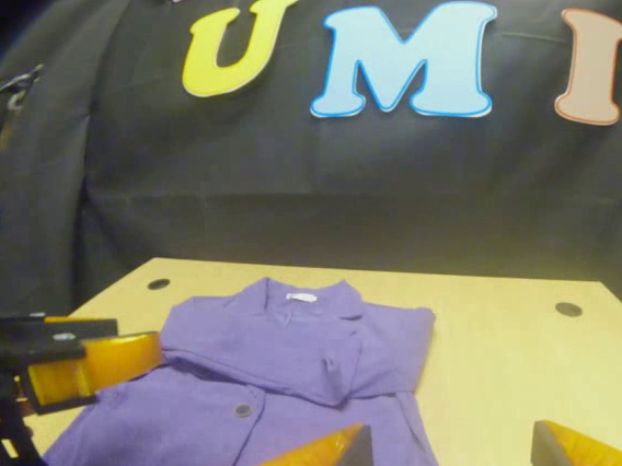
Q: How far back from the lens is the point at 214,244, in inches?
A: 33.2 inches
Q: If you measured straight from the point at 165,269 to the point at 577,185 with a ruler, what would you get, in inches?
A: 36.4 inches
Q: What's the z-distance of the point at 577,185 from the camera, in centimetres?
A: 52.9 centimetres
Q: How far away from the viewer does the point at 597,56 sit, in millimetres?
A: 425 millimetres
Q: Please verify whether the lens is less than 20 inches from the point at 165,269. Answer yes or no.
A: no
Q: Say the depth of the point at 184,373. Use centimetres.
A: 39.8 centimetres
